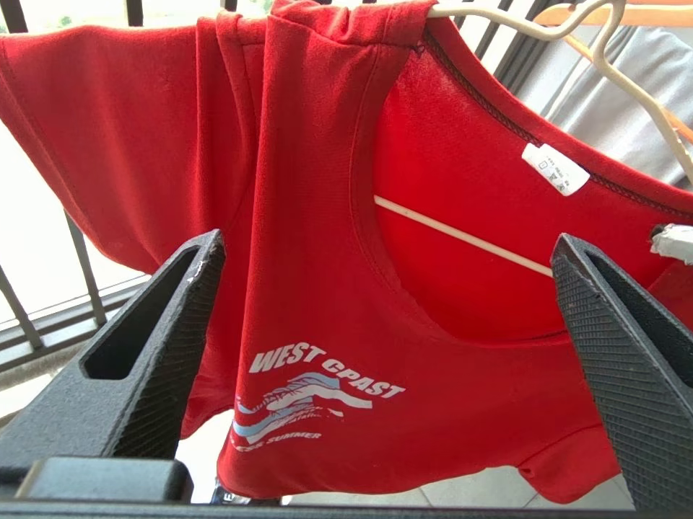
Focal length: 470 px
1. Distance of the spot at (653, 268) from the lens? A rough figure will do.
262 millimeters
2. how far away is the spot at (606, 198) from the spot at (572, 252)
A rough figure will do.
151 millimeters
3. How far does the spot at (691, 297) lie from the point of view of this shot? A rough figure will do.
270 millimeters
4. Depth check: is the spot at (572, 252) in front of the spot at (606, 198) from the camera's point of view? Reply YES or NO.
YES
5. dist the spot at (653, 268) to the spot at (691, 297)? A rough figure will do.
33 millimeters
